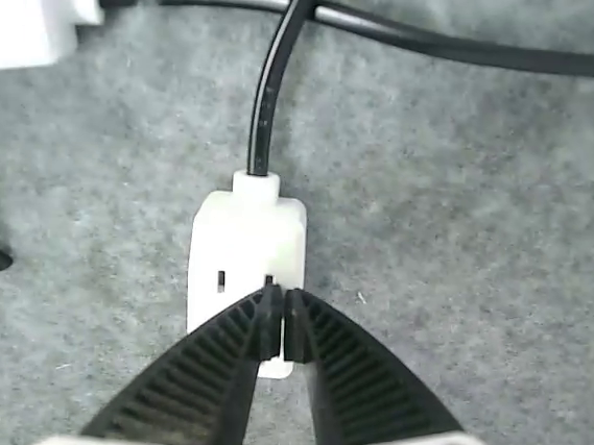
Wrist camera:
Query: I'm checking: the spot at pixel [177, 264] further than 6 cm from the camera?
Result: Yes
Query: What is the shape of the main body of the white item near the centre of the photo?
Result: Its main body is roughly rectangular, with angled upper corners.
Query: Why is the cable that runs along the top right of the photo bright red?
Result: It is not red; it is black.
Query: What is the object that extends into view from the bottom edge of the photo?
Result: It is a black gripper with two ridged, tapering fingers.
